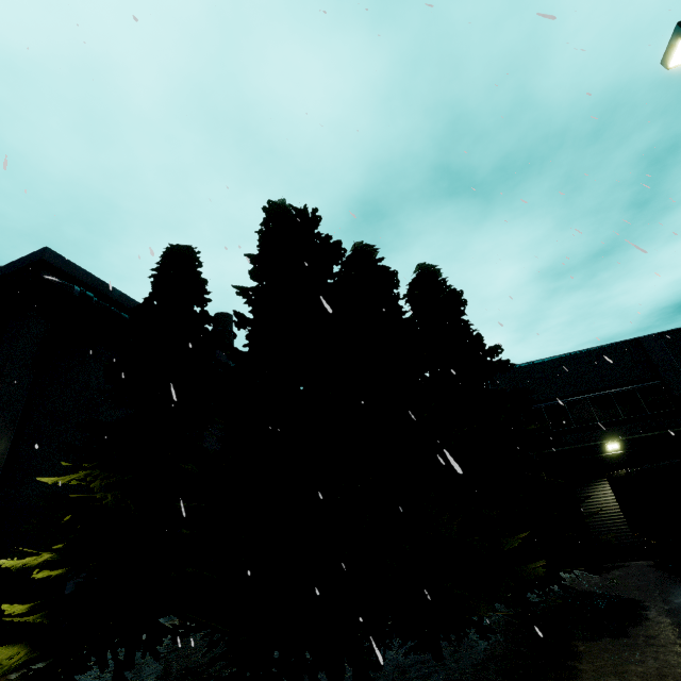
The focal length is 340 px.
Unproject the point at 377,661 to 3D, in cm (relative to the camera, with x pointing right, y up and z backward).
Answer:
(77, -673, -714)

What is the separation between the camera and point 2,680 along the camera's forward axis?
10.8 m

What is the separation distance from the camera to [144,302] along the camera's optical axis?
1472 centimetres

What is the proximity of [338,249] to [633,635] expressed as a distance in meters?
13.1

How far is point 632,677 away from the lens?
6160mm

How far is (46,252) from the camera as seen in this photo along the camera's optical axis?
1568 cm

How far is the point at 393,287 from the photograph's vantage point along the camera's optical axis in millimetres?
12117

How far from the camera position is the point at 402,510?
841cm

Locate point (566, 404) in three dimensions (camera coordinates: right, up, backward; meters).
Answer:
(12.65, -3.60, -19.05)

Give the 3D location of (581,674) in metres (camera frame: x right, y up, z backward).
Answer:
(4.60, -6.37, -6.50)

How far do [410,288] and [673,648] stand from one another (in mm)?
13723

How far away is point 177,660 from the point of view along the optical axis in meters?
10.4

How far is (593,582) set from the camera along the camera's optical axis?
1279 centimetres

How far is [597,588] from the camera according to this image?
1190 centimetres
